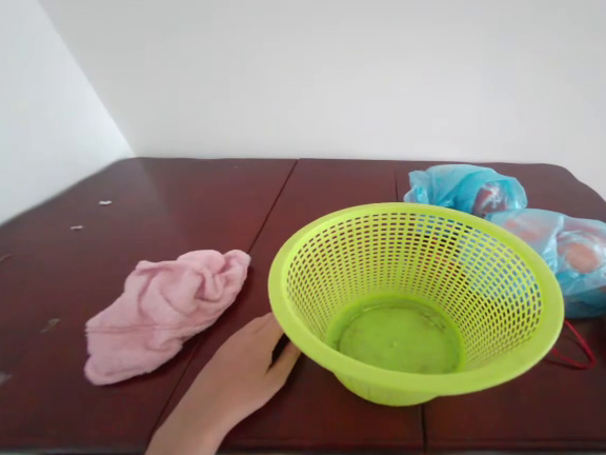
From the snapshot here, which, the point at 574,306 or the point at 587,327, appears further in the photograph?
the point at 587,327

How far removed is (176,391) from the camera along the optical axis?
0.445 metres

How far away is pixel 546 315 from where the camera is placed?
0.232m

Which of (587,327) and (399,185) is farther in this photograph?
(399,185)

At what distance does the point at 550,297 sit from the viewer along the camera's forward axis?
247 mm

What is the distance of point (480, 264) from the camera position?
0.362 metres

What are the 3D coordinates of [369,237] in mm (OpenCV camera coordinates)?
(87, 18, 417)

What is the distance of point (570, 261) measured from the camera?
1.387 feet

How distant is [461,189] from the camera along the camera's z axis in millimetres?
579

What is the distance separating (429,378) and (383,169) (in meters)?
0.779

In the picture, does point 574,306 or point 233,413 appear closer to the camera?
point 233,413

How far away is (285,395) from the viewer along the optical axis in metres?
0.440

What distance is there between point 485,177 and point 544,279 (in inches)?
14.64

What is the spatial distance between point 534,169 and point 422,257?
0.762m

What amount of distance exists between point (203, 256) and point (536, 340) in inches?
18.96

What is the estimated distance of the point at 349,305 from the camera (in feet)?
1.587

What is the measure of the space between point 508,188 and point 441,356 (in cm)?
40.9

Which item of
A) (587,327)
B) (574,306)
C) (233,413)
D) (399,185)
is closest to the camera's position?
(233,413)

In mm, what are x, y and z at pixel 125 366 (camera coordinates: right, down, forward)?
(-199, 214, 461)

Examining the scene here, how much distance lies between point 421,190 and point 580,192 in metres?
0.536

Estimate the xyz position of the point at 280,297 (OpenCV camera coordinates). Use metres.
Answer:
(-0.015, 0.075, 0.283)

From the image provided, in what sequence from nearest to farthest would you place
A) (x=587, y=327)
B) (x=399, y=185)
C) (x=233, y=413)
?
(x=233, y=413) < (x=587, y=327) < (x=399, y=185)

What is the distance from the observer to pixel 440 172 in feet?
2.148
